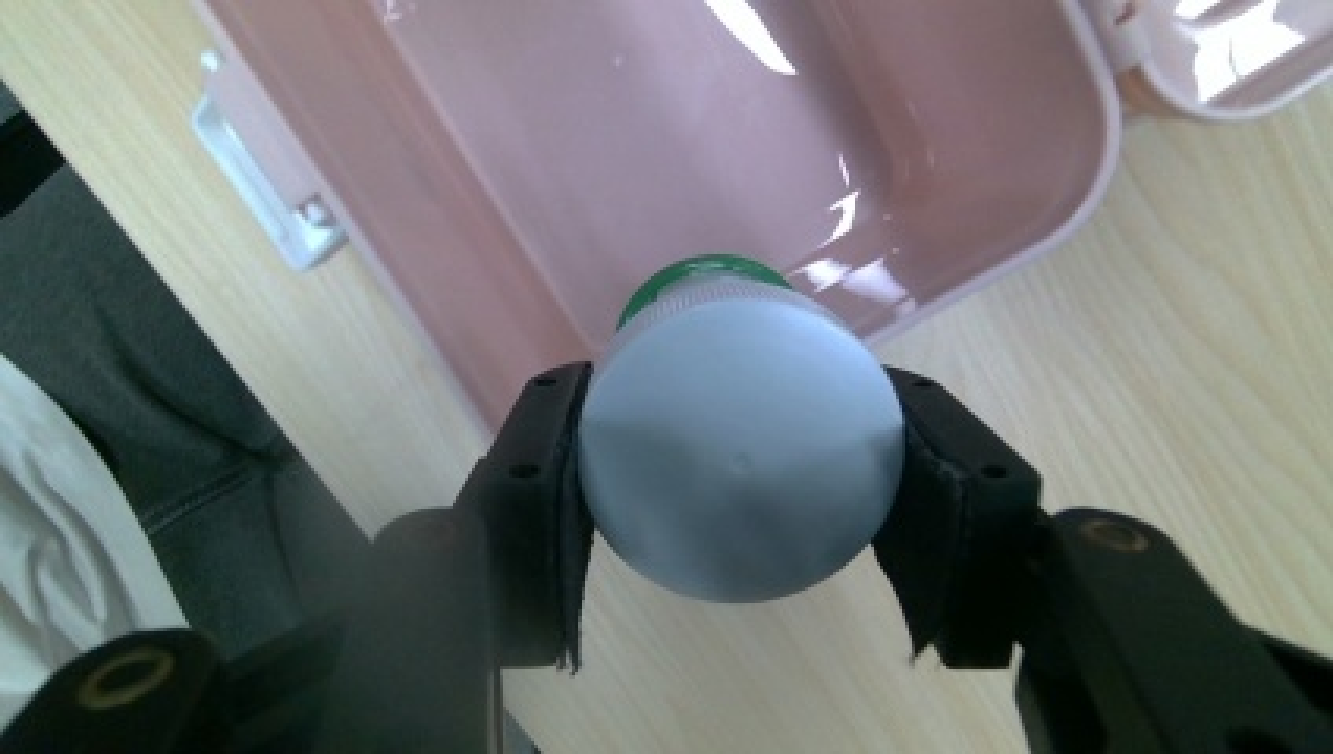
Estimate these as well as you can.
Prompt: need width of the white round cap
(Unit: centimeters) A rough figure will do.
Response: ~4 centimeters

